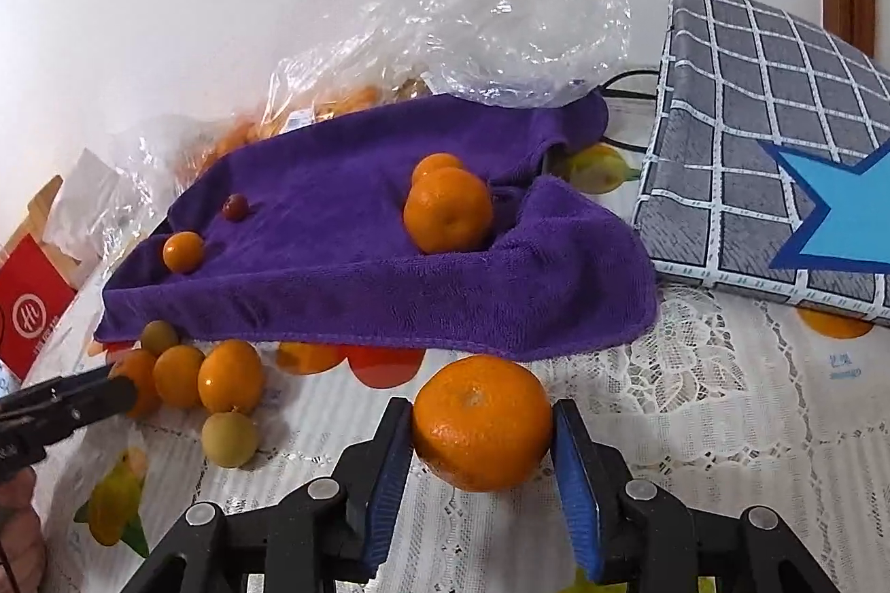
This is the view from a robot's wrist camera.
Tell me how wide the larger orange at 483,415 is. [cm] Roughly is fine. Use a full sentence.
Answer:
The true width of the larger orange at 483,415 is 4 cm.
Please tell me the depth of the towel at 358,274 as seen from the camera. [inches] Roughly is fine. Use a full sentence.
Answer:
From the lens, the towel at 358,274 is about 6 in away.
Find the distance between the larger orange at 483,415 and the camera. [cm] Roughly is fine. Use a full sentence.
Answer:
The camera sees the larger orange at 483,415 at a depth of 10 cm.
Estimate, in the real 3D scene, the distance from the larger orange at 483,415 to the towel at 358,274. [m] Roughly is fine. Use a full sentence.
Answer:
The vector from the larger orange at 483,415 to the towel at 358,274 has a length of 0.09 m.
